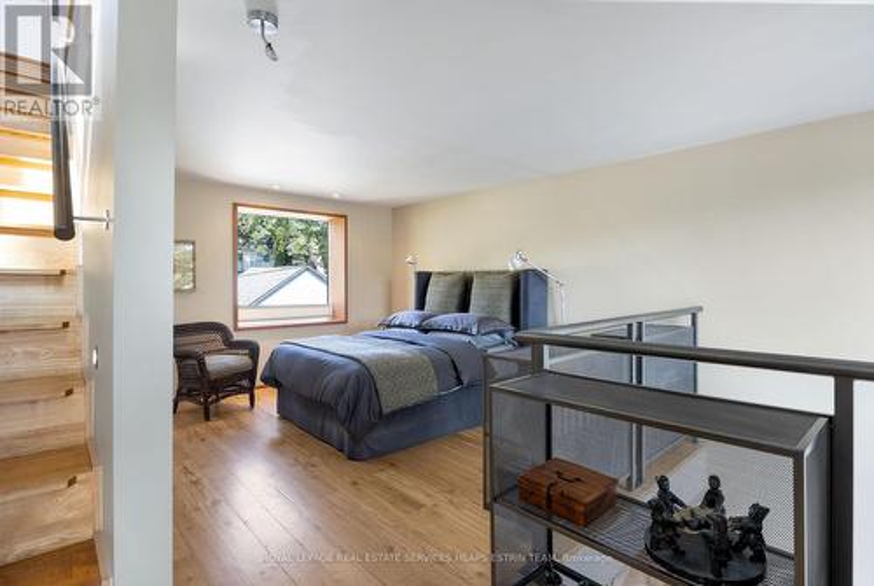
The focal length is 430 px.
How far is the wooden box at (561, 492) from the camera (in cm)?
125.3
